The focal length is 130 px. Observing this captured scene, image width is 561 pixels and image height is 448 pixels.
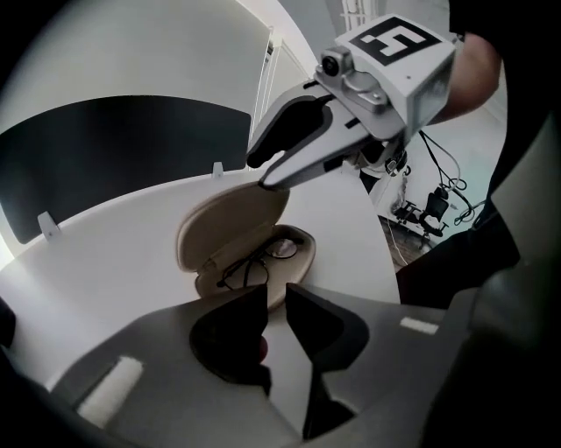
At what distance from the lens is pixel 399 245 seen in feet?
5.810

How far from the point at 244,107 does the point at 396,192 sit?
9.528ft

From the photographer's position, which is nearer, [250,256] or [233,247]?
[233,247]

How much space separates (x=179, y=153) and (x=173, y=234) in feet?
0.898

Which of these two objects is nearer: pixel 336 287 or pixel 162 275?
pixel 162 275

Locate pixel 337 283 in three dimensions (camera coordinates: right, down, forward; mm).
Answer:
(84, 89, 171)

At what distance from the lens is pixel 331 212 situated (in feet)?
1.253

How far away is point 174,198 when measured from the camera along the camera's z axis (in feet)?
0.921

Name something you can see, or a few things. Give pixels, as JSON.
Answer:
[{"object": "open glasses case", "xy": [303, 253]}]

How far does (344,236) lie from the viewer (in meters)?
0.277

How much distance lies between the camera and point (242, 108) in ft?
2.003

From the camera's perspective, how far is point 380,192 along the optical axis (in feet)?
7.554

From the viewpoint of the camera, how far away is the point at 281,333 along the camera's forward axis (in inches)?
4.22

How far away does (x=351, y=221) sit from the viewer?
0.352m

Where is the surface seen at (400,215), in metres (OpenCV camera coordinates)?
(2.386, -0.112, 2.065)

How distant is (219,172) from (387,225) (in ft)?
9.967

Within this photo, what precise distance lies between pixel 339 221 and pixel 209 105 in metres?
0.519

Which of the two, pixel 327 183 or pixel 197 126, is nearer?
pixel 197 126
